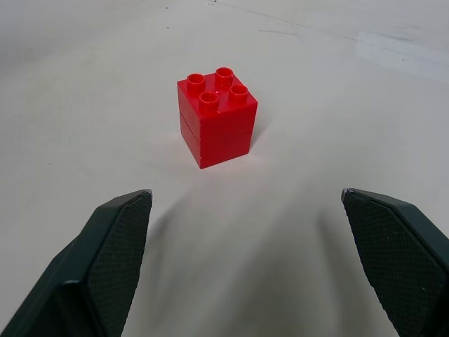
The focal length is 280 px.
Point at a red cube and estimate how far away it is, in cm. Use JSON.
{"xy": [216, 116], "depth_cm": 12.0}
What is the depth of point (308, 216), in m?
0.126
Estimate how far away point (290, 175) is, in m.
0.141
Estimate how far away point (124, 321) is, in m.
0.073
